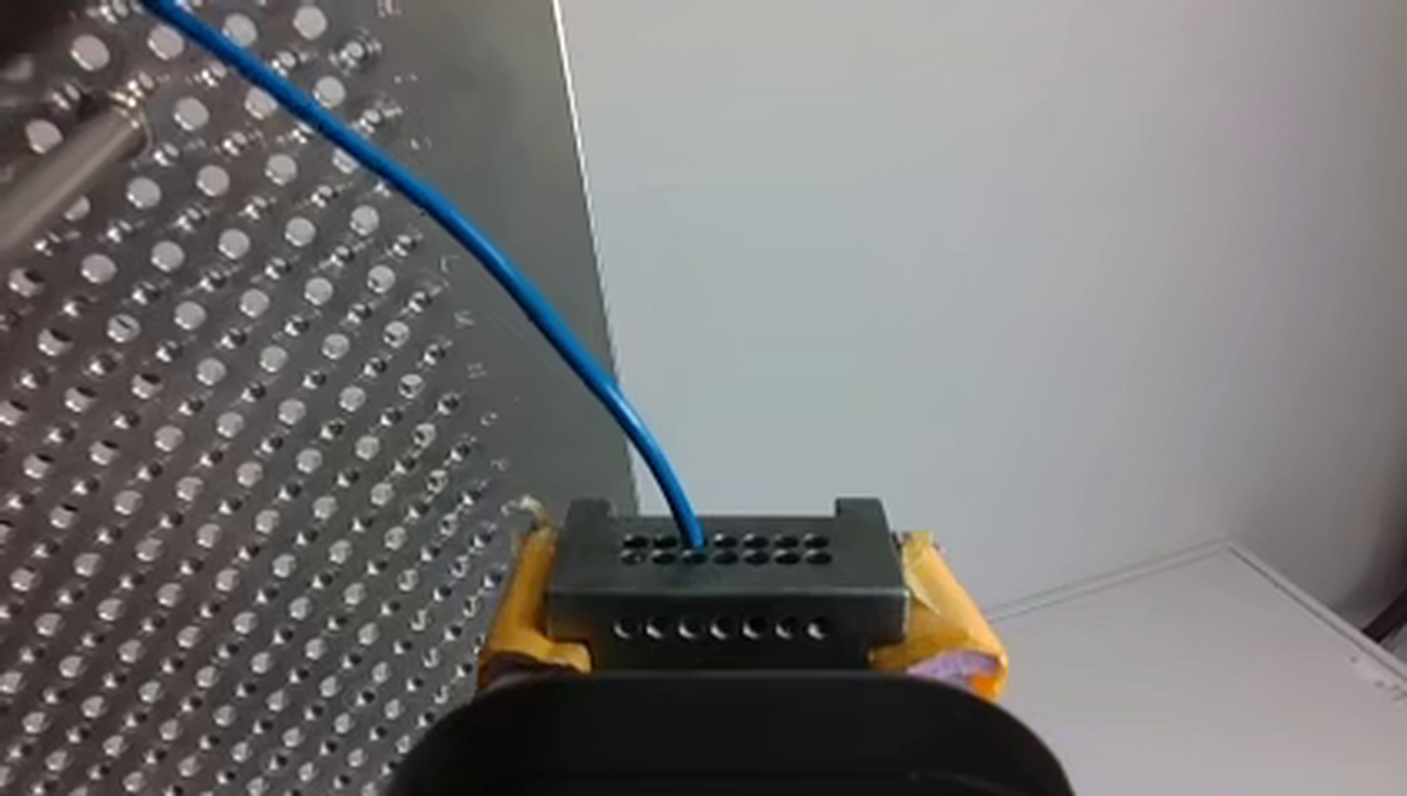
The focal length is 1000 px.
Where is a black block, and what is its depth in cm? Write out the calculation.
Location: (725, 582)
Opposite edges: (549, 583), (904, 583)
Size in pixels = 904 - 549 = 355 px
Real size: about 4.0 cm
Distance = focal length * real size / size in pixels = 1000 * 4.0 / 355 = 11.3 cm
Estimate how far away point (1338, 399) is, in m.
1.480
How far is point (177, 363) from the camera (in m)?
0.327
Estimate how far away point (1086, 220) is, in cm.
120.6
